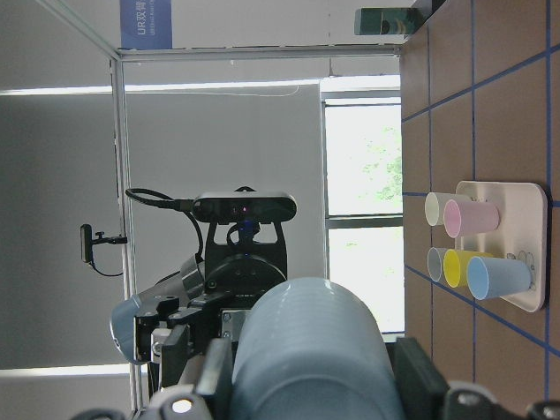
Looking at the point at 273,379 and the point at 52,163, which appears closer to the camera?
the point at 273,379

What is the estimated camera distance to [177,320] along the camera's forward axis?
0.249m

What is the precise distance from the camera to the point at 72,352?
8.221 ft

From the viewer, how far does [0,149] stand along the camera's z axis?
2380 mm

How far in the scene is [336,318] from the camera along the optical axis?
153 millimetres

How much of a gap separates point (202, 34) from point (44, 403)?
2407 mm

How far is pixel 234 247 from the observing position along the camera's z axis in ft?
1.176

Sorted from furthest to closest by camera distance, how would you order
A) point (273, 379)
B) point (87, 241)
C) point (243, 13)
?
point (243, 13), point (87, 241), point (273, 379)

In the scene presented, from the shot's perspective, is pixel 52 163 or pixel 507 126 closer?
pixel 507 126

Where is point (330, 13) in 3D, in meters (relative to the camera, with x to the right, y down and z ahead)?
(0.277, -1.072, 2.213)

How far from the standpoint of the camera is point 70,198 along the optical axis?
2.411 metres

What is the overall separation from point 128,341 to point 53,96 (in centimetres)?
239.2

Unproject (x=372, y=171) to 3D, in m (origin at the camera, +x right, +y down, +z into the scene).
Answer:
(0.579, -0.241, 2.553)

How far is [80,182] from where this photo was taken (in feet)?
7.884

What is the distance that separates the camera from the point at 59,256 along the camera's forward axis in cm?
244.4

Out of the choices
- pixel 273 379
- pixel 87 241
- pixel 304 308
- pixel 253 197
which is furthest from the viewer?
pixel 87 241

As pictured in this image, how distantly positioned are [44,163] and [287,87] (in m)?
1.477

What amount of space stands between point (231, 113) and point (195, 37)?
44.1 cm

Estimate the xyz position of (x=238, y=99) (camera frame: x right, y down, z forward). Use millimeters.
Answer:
(-233, -630, 2321)

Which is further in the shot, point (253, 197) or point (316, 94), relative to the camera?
point (316, 94)

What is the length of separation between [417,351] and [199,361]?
145 millimetres

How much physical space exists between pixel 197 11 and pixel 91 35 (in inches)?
49.79

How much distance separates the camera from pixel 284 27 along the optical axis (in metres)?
2.215
